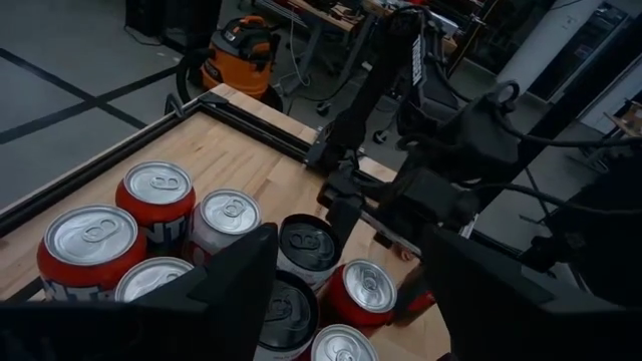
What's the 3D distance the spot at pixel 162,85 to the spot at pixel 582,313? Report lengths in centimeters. 262.3 centimeters
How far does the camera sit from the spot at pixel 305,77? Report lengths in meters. 3.218 meters
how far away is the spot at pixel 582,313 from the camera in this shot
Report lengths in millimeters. 50 millimeters
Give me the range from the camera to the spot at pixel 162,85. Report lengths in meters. 2.282 meters
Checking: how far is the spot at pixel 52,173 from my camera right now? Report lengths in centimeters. 145.0 centimeters
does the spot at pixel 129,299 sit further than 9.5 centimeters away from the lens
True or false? True
